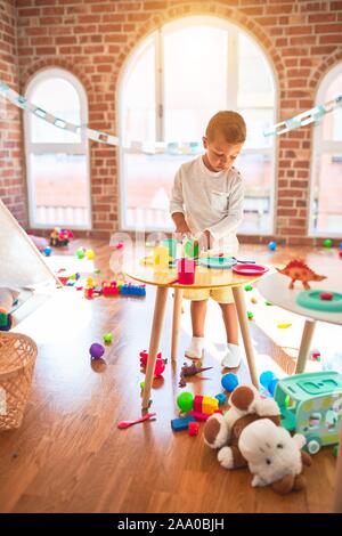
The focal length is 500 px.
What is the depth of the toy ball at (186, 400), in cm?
160.0
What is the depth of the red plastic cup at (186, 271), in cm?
146.2
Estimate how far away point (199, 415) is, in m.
1.577
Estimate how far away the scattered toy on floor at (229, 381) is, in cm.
175.6
